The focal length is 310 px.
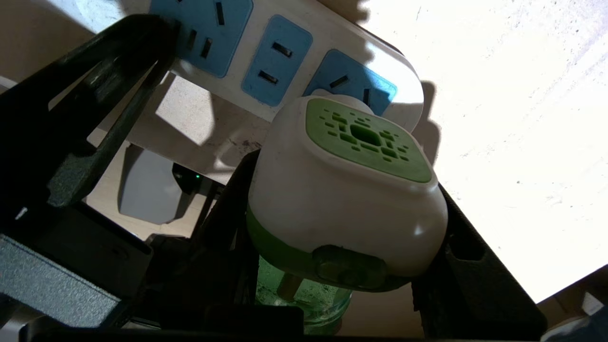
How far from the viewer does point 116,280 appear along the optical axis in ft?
0.367

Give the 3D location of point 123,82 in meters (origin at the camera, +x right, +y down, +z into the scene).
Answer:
(-0.072, -0.036, 0.120)

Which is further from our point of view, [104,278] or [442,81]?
[442,81]

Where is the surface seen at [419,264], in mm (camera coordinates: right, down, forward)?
(31, 25, 83)

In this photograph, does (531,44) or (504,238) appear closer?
(531,44)

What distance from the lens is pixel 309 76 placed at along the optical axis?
143mm

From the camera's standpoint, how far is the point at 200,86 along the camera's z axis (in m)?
0.152

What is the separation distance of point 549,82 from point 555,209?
0.267ft

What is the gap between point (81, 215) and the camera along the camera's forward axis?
118mm

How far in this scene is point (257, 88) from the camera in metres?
0.148

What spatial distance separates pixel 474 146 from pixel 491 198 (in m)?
0.039

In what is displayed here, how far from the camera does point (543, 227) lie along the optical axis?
0.187 meters

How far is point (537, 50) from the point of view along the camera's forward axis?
0.445ft

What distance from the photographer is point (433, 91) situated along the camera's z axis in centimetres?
15.0

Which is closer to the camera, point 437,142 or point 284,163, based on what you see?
point 284,163

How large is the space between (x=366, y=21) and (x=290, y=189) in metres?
0.099

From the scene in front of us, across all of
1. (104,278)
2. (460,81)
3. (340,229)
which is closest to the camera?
(340,229)

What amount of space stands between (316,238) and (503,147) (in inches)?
5.29

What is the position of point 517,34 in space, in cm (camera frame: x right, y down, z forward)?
(9.4, -6.1, 13.4)

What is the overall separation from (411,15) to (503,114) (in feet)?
0.221

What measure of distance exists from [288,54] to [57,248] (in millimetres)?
116

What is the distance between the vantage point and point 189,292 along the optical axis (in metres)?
0.069

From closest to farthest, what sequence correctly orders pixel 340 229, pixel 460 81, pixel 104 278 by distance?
pixel 340 229
pixel 104 278
pixel 460 81
